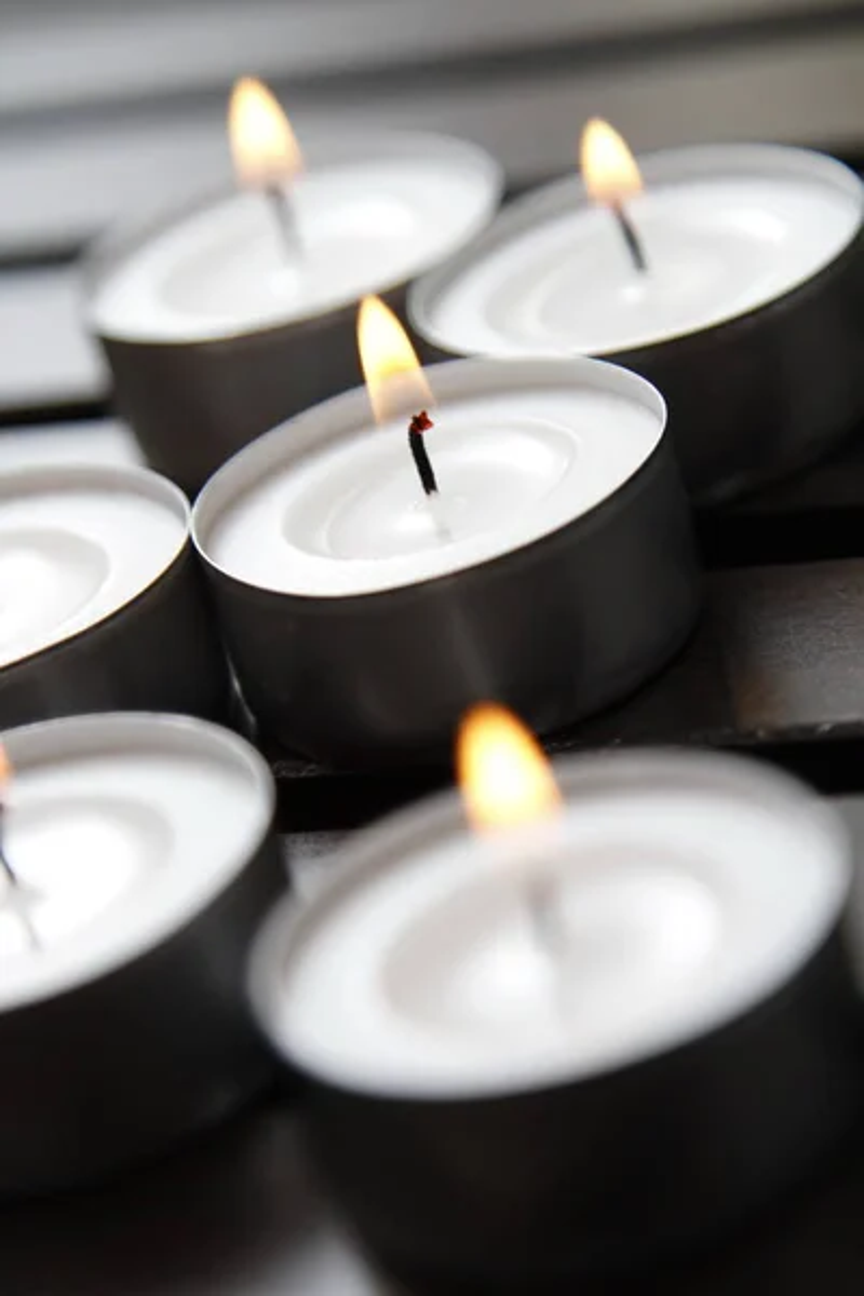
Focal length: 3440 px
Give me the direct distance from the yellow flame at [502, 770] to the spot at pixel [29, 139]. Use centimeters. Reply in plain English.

Measured point to point, the yellow flame at [502, 770] and the spot at pixel [29, 139] are 19.2cm apart.

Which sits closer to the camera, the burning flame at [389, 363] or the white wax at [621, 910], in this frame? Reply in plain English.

Looking at the burning flame at [389, 363] and the white wax at [621, 910], the camera sits closer to the white wax.

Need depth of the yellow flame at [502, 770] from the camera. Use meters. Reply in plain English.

From where the picture was taken, the yellow flame at [502, 770] is about 0.222m away.

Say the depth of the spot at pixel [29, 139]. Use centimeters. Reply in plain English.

The camera is separated from the spot at pixel [29, 139] by 39.5cm.

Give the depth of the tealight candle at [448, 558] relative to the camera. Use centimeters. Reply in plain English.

From the lens, the tealight candle at [448, 558] is about 25.6cm away.

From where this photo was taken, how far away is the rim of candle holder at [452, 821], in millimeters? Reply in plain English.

Relative to the camera, the rim of candle holder at [452, 821] sits at a depth of 230mm.

